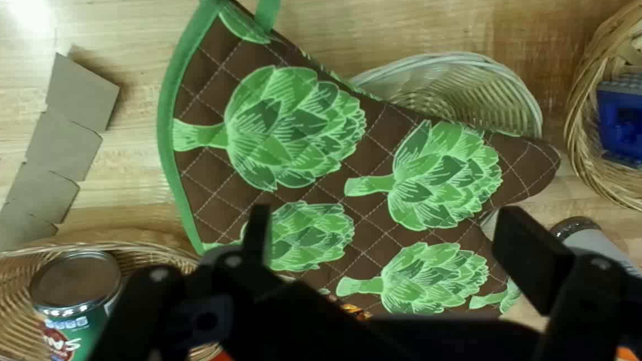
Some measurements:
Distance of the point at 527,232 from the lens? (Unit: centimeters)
14
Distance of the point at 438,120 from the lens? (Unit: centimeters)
25
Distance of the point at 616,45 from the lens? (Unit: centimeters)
27
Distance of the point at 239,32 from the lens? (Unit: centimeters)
20
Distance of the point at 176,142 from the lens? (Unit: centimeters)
22
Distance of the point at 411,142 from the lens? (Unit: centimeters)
25
